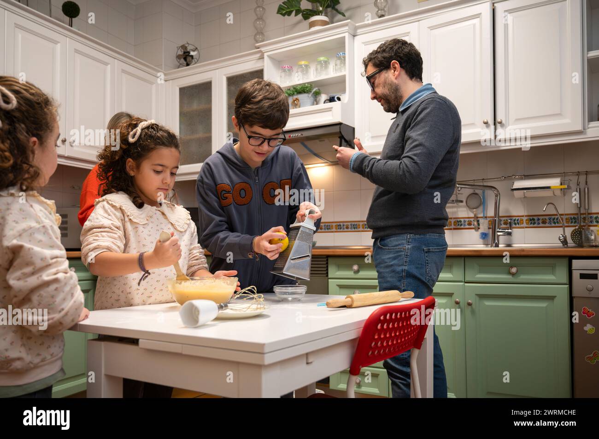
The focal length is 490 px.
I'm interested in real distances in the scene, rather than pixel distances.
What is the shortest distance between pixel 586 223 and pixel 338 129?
4.87ft

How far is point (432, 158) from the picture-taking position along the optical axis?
157 centimetres

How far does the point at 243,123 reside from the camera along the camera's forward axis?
157 centimetres

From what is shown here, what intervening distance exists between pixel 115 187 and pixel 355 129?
198 cm

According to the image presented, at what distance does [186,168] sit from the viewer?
149 inches

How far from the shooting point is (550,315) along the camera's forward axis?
7.36ft

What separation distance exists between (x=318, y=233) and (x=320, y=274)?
0.78 metres

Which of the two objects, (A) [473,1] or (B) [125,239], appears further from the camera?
(A) [473,1]

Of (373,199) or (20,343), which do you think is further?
(373,199)

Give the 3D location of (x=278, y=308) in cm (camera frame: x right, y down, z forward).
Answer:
(-5, 22, 120)

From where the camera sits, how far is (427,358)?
129 cm

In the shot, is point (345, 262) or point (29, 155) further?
point (345, 262)

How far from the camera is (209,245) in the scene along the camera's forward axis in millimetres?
1542

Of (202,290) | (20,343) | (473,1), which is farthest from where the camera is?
(473,1)

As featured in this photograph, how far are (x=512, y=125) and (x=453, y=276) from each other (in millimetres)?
890

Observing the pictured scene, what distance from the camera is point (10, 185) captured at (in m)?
0.90

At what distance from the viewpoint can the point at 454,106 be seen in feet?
5.48

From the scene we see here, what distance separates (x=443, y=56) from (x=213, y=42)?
7.02 ft

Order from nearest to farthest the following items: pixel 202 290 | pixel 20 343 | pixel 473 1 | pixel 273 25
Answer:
pixel 20 343
pixel 202 290
pixel 473 1
pixel 273 25

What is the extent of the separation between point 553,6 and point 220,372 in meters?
2.64

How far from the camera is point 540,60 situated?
2.56 metres

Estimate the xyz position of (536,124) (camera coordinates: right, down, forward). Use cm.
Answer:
(124, -50, 256)

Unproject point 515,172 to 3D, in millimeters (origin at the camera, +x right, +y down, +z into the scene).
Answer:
(1263, -276, 2863)
